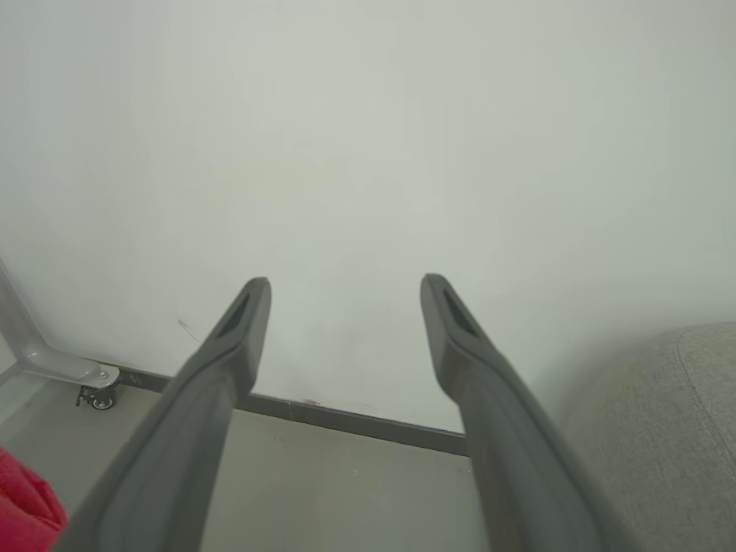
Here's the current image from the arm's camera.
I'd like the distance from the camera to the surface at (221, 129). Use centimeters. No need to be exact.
The camera is 37 centimeters from the surface at (221, 129).
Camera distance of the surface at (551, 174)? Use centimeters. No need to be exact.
It's roughly 34 centimeters from the lens.
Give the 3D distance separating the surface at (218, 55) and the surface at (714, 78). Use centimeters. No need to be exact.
approx 39 centimeters
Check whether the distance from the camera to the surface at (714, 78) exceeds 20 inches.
no
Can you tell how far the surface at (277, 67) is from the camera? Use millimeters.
Estimated at 330 millimeters.
